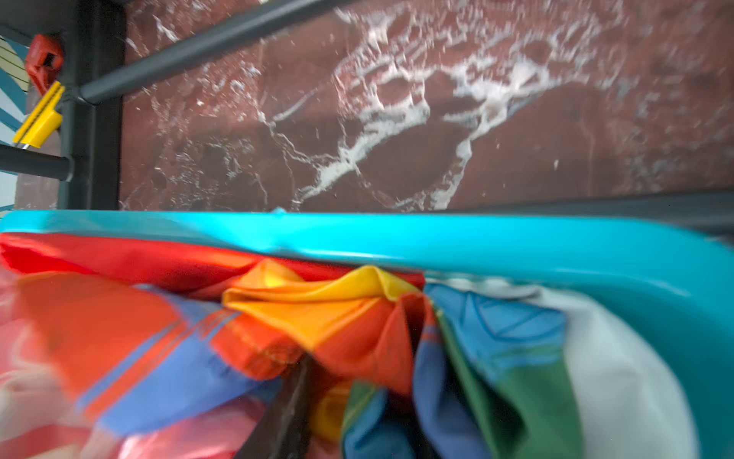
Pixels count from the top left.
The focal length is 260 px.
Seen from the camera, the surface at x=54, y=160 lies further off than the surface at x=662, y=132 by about 0.126 m.
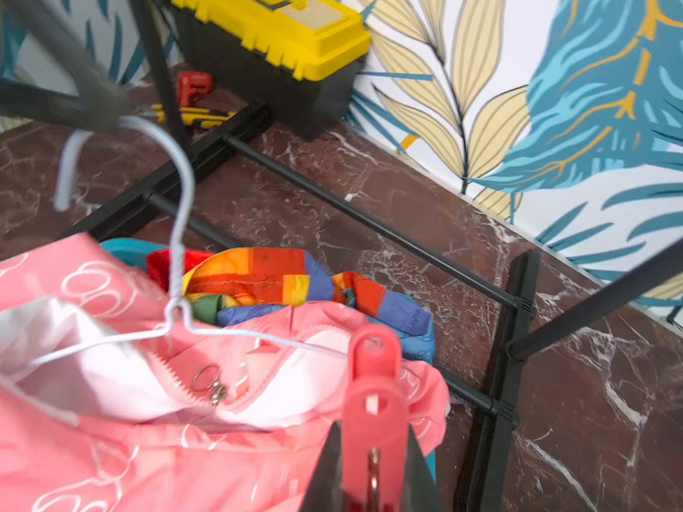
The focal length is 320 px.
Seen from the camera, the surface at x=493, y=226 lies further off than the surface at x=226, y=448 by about 0.365 m.
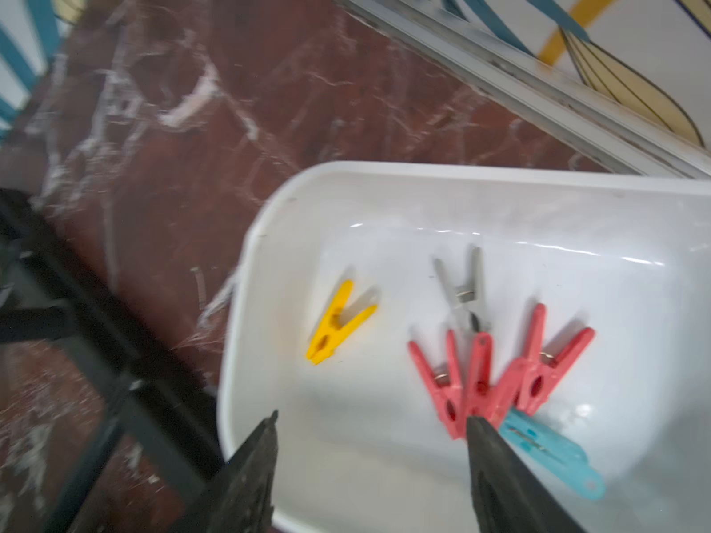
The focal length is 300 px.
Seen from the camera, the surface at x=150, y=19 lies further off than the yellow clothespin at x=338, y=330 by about 0.098 m.
